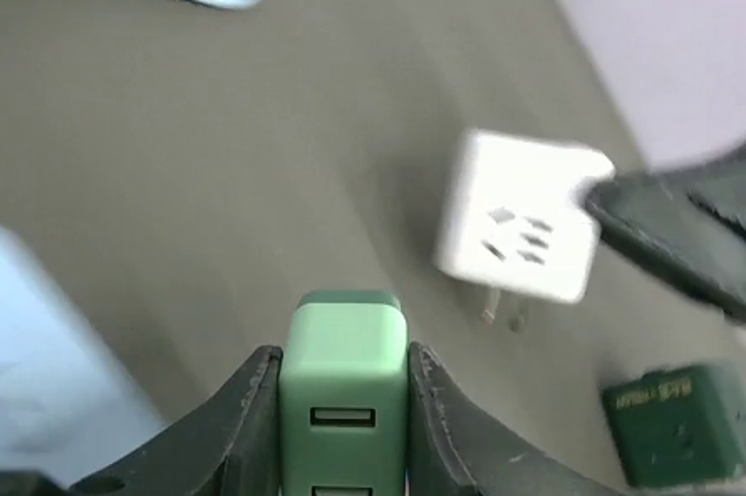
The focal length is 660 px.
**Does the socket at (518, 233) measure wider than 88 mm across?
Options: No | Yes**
No

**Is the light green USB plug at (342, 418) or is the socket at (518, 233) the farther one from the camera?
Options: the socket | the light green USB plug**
the socket

